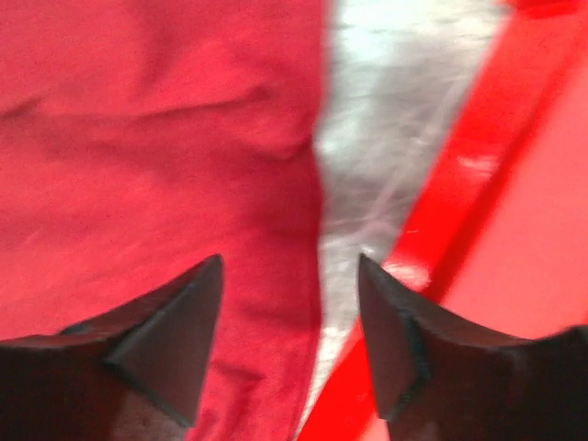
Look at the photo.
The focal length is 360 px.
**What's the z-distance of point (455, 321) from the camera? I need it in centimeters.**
From where the picture was taken, point (455, 321) is about 8.2 centimeters away.

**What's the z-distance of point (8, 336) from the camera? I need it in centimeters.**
From where the picture was taken, point (8, 336) is about 19.1 centimeters away.

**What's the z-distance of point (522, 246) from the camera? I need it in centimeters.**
From where the picture was taken, point (522, 246) is about 21.0 centimeters away.

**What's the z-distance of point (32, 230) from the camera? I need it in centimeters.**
From where the picture was taken, point (32, 230) is about 17.2 centimeters away.

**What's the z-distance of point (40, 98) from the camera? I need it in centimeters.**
From where the picture was taken, point (40, 98) is about 15.0 centimeters away.

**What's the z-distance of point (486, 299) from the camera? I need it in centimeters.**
From where the picture was taken, point (486, 299) is about 22.3 centimeters away.

